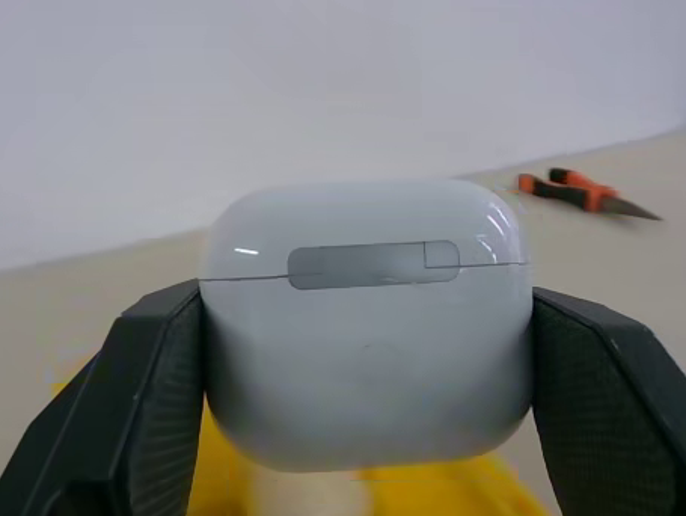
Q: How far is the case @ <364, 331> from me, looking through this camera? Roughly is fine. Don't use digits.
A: Three inches
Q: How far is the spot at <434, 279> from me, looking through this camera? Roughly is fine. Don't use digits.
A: Three inches
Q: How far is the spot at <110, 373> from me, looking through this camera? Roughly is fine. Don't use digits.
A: Three inches
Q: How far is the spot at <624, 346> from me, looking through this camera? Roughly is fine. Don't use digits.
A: Three inches
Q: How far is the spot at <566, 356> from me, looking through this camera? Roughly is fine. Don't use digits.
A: Three inches
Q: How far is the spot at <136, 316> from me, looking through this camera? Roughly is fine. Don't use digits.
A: Three inches
